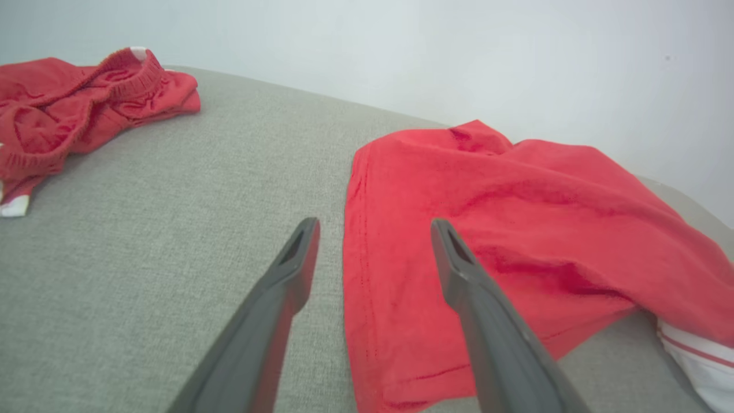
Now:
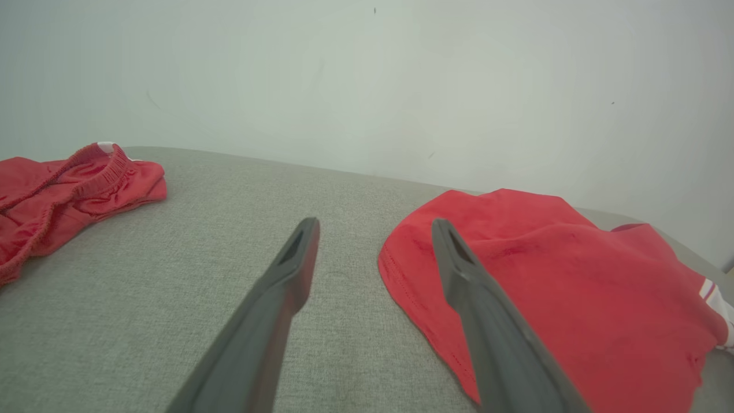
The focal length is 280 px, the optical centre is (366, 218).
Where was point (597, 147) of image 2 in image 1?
[646, 105]
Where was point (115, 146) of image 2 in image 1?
[148, 52]
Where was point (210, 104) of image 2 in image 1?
[236, 26]
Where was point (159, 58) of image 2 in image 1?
out of view
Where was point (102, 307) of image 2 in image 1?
[145, 202]
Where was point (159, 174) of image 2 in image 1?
[192, 85]
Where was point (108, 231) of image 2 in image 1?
[145, 136]
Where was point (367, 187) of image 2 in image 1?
[401, 121]
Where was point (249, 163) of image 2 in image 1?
[279, 87]
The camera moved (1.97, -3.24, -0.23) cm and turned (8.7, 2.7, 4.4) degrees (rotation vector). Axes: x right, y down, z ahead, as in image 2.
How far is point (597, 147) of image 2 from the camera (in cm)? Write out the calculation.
Same point in image 1: (646, 105)
Lens distortion: too large to triangulate
Estimated depth: about 68.0 cm
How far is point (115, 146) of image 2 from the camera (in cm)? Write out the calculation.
Same point in image 1: (148, 52)
Lens distortion: too large to triangulate
Estimated depth: about 27.5 cm
